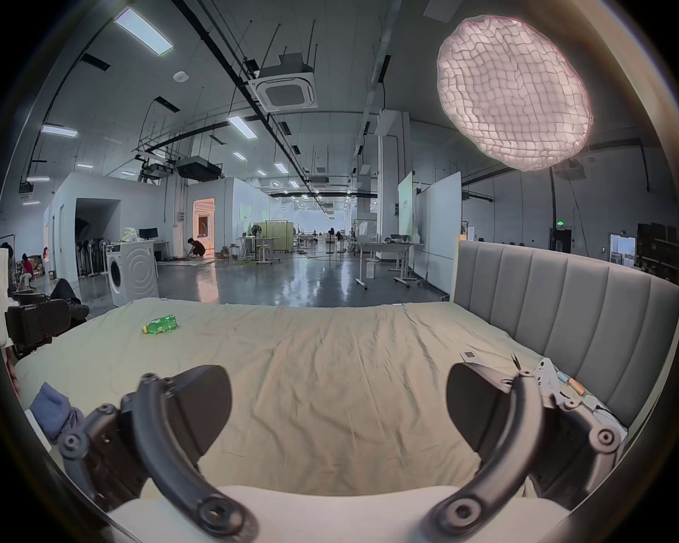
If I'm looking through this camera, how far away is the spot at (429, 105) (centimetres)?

That's 412.4 centimetres.

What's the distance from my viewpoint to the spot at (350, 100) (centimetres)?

Around 431.3 centimetres.

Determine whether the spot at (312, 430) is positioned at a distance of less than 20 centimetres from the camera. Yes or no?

No

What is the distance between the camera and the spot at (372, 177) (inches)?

Looks like 268.8 inches.

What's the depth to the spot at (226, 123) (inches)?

That's 135.1 inches.

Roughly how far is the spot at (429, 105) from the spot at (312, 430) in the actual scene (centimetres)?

About 691.9 centimetres apart.

